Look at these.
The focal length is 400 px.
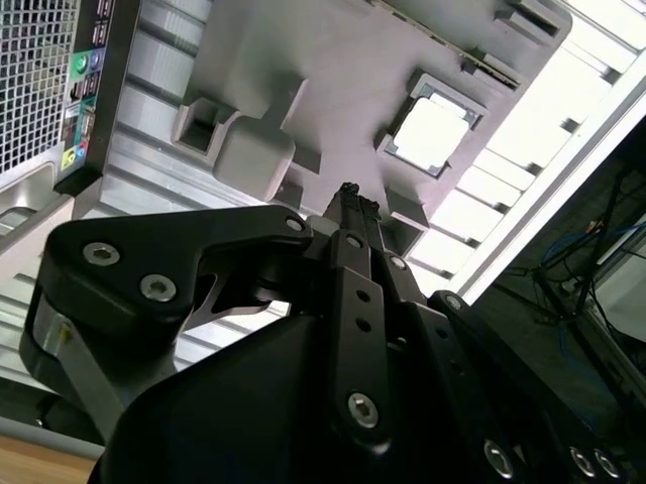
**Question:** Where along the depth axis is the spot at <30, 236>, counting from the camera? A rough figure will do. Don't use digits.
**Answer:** twenty-five centimetres

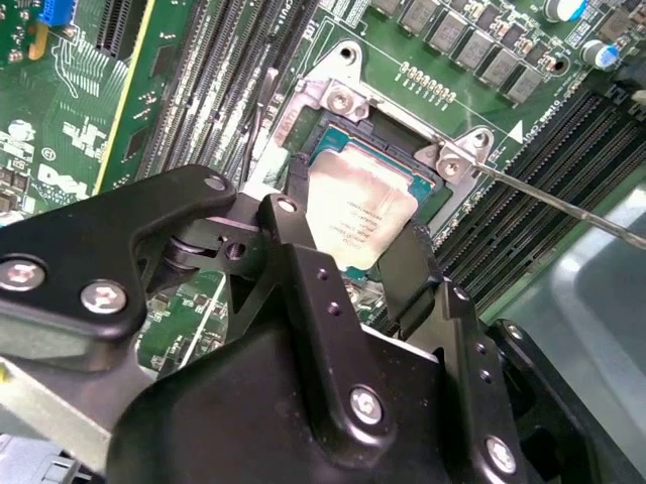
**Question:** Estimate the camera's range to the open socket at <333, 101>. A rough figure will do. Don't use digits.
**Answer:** thirteen centimetres

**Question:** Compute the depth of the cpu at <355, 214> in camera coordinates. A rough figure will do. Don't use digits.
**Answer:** fifteen centimetres

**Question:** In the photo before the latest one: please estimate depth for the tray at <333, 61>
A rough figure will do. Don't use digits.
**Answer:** twenty-eight centimetres

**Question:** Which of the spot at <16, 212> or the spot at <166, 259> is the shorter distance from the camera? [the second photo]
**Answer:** the spot at <166, 259>

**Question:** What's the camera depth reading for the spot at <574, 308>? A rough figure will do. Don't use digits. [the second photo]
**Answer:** sixteen centimetres

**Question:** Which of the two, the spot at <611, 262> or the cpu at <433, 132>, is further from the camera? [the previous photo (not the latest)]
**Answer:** the spot at <611, 262>

